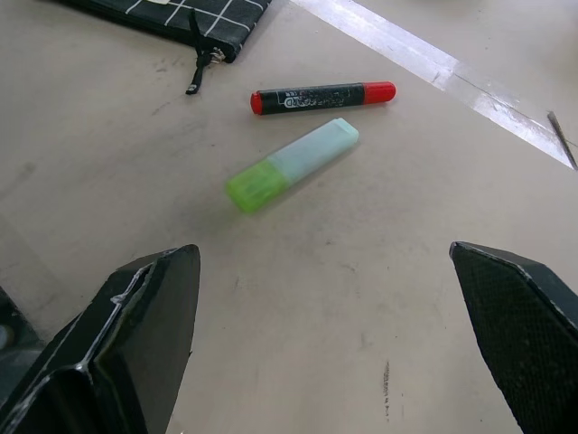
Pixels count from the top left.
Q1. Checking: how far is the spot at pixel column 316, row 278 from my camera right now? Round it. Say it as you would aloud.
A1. Eight inches

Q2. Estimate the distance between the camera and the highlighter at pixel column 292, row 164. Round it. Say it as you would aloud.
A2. Nine inches

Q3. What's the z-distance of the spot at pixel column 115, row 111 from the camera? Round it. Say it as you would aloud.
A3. Ten inches

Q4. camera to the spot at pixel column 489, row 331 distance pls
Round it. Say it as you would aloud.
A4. Three inches

